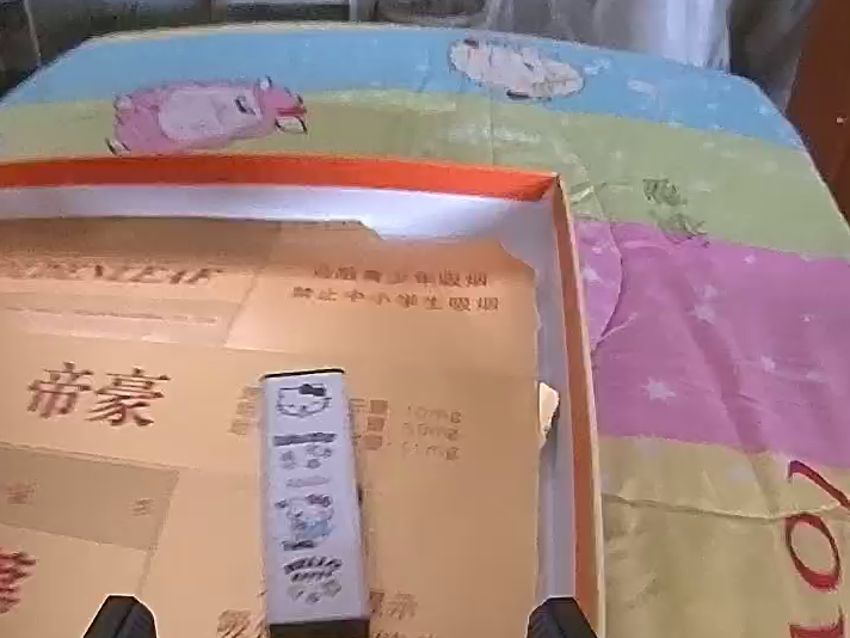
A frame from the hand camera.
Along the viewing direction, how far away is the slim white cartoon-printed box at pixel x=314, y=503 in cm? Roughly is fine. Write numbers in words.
nineteen centimetres

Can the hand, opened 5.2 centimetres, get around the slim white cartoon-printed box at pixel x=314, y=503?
yes

